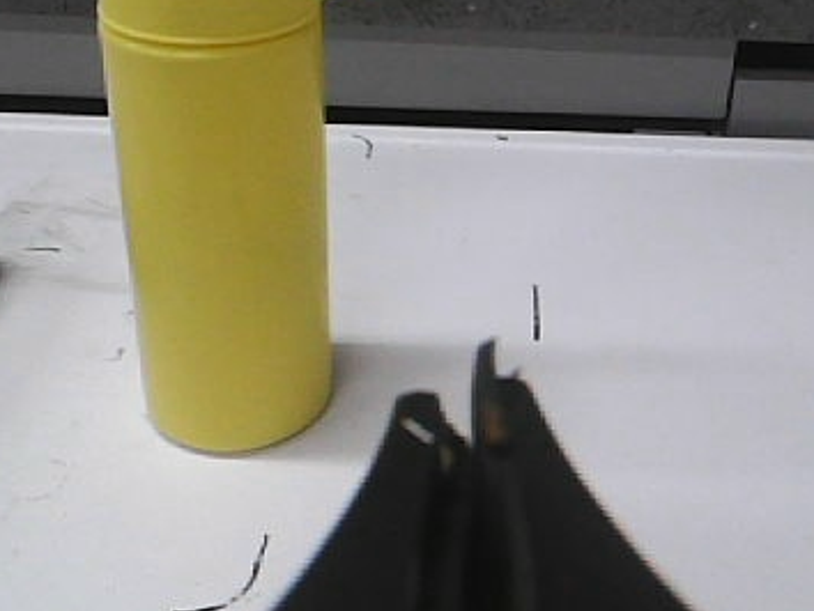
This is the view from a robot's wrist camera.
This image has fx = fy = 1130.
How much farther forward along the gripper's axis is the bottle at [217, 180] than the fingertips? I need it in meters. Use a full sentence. Depth-wise, along the approach, the bottle at [217, 180] lies in front of the fingers by 0.204 m.
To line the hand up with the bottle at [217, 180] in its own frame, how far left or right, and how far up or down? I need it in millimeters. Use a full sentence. The in-plane displacement from the gripper axis to the bottle at [217, 180] amounts to 70 mm to the left and 48 mm down.
